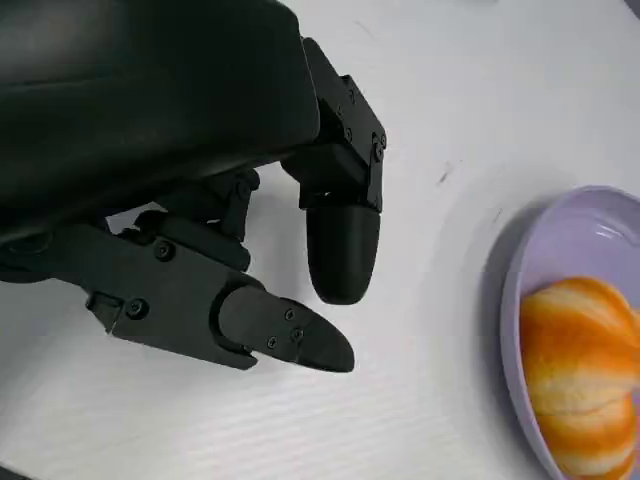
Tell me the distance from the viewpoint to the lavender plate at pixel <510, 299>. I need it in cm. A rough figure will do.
The camera is 21cm from the lavender plate at pixel <510, 299>.

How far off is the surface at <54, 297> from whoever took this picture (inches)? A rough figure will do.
Its depth is about 6in.

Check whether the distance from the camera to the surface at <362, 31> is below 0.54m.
Yes

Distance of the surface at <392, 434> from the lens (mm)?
Depth: 195mm.

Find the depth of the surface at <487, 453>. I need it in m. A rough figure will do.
Close to 0.21m.

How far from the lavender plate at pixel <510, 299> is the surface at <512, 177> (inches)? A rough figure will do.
approx 3in

